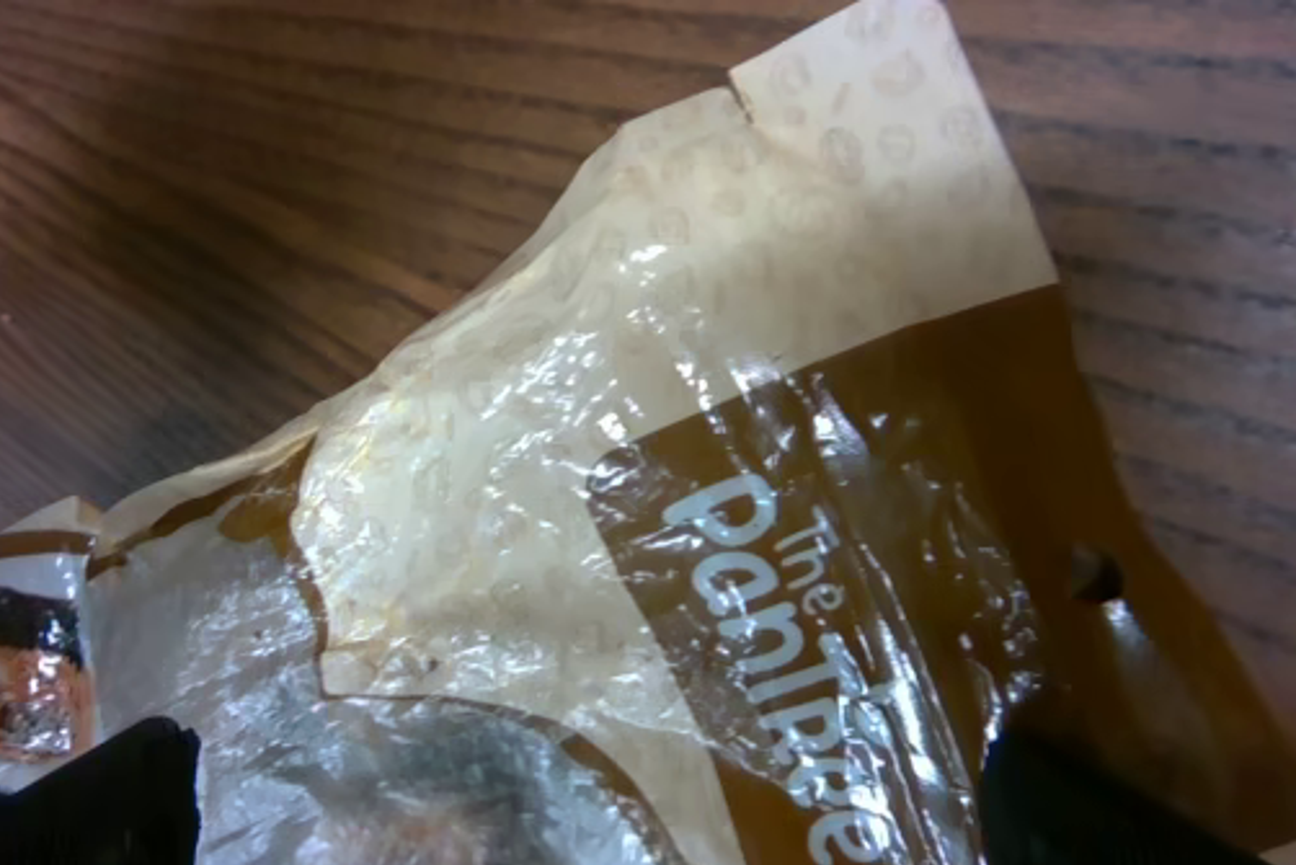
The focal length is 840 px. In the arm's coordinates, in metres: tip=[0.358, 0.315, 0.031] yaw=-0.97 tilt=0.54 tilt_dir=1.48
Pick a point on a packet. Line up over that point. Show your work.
Packet: at (602, 623)
Where the gripper would land: (684, 694)
Error right in the image ≈ -0.012 m
Error up in the image ≈ 0.009 m
Image right, in the arm's axes = (cos(yaw), sin(yaw)) = (cos(-0.97), sin(-0.97)) = (0.565, -0.825)
Image up, in the arm's axes = (-sin(yaw), cos(yaw)) = (0.825, 0.565)
Move = error right × image right + error up × image up = -0.012 × (0.565, -0.825) + 0.009 × (0.825, 0.565) = (0.001, 0.015) m
Goal = tip + move = (0.358, 0.315) + (0.001, 0.015) = (0.359, 0.330) m
Length of the move = √(0.001² + 0.015²) = 0.015 m
Lined up to begin with (within 0.02 m)? 0.015 < 0.02, so yes
